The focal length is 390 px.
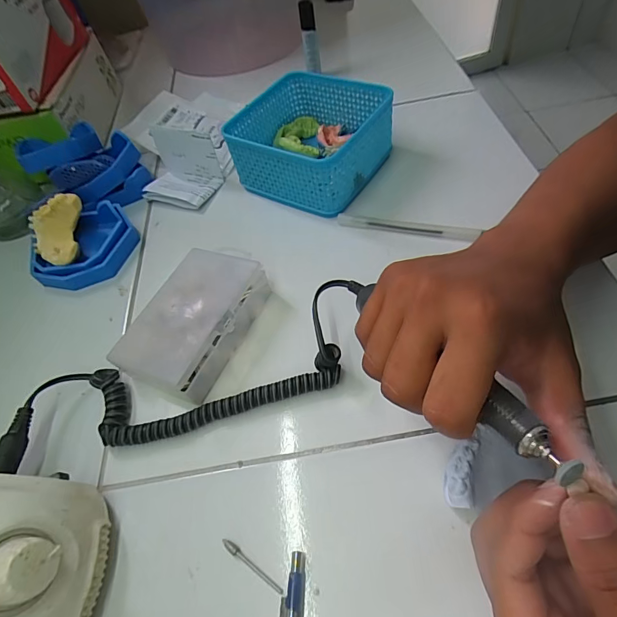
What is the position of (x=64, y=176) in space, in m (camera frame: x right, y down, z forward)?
(-0.241, -0.130, 0.407)

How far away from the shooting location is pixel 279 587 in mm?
213

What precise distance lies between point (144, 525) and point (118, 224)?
10.74 inches

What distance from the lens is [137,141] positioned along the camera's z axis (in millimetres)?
466

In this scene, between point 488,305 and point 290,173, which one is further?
point 290,173

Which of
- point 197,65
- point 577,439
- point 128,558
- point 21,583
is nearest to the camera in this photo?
point 577,439

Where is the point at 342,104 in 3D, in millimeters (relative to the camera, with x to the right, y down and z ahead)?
(38, -219, 428)

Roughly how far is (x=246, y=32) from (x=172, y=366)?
2.146 feet

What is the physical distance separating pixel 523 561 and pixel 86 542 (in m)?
0.225

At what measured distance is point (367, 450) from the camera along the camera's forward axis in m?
0.249

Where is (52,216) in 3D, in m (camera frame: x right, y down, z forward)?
(-0.236, -0.084, 0.379)

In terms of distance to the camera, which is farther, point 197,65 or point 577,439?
point 197,65

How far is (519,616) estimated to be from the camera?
5.37 inches

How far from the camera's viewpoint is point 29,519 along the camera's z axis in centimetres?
20.7

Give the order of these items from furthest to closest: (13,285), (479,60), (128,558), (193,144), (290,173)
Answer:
1. (479,60)
2. (13,285)
3. (193,144)
4. (290,173)
5. (128,558)

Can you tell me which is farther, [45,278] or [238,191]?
[238,191]

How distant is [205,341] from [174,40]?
2.315 feet

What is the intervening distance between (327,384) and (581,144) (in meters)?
0.269

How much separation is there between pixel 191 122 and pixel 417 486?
47.0 centimetres

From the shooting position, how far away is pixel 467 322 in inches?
6.21

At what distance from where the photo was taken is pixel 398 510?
0.226 metres

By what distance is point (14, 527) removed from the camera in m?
0.201

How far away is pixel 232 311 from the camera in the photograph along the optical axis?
293 millimetres
